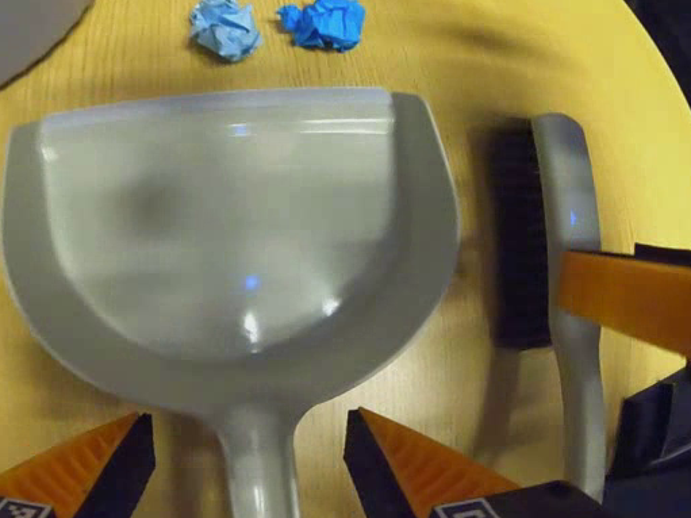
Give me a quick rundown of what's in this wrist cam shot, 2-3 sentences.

A pale grey dustpan lies on a light wood-look table, with two crumpled bits of blue paper beyond its front edge. On the right, orange and black gripper fingers are around a grey-handled brush with dark bristles. Another pair of orange and black fingers shows at the bottom, on either side of the dustpan handle.

Could you figure out which of the point at (430, 501) and the dustpan at (226, 229) is farther away?

The farther one is the dustpan at (226, 229).

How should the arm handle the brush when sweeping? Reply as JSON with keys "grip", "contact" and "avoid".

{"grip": "hold firmly by the grey handle", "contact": "keep the dark bristles down against the table while sweeping", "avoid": "squeezing or bending the bristles with the fingers"}

Taking 8 cm as the threshold, is the point at (156, 268) beyond it from the camera? Answer yes or no.

yes

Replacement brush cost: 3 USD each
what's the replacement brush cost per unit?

3 USD each

Tell which is farther away: the point at (160, 231) or the point at (377, 35).

The point at (377, 35).

